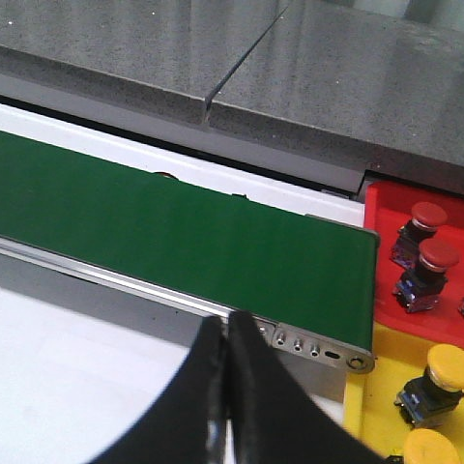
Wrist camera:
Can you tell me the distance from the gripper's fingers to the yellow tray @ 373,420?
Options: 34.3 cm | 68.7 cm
34.3 cm

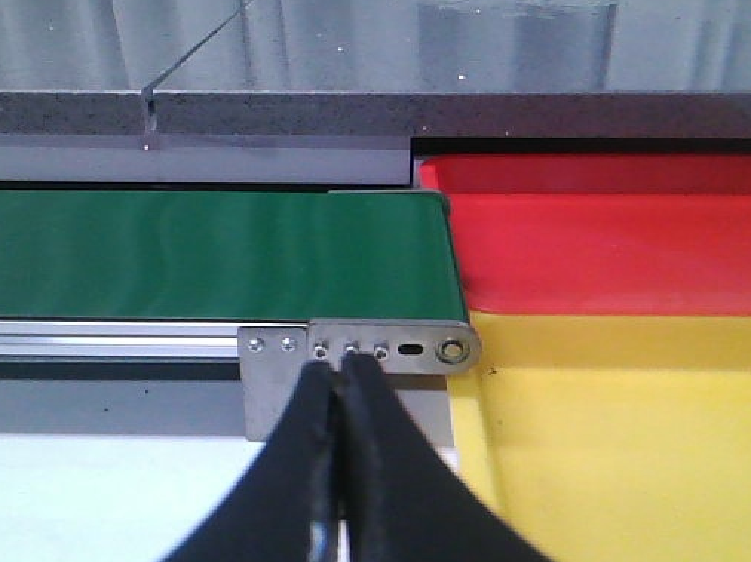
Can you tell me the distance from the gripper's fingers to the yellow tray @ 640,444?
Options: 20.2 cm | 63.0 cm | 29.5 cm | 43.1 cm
29.5 cm

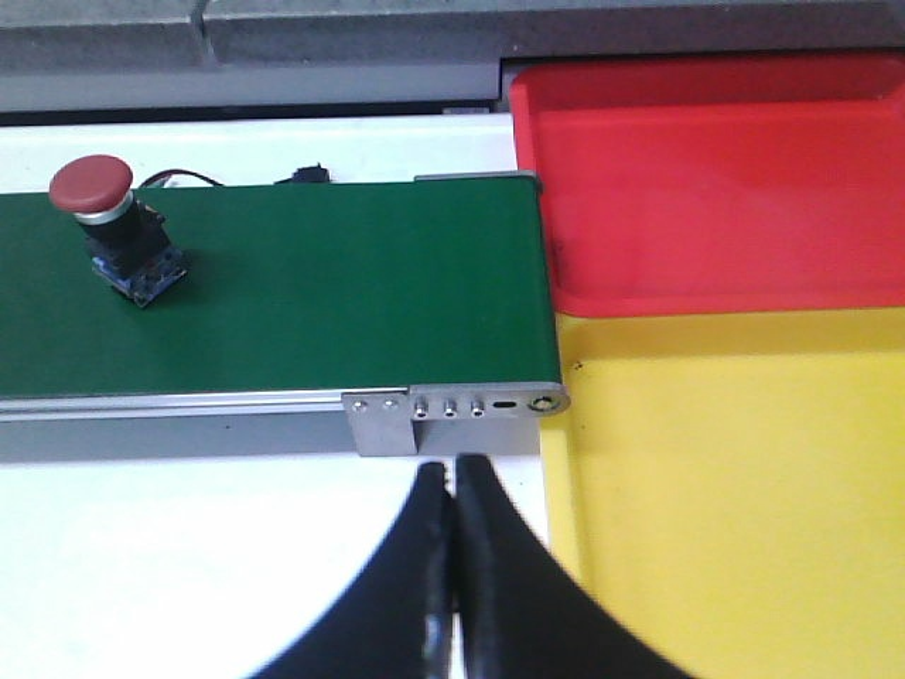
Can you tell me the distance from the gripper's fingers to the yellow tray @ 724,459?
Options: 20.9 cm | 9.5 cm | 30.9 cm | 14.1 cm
30.9 cm

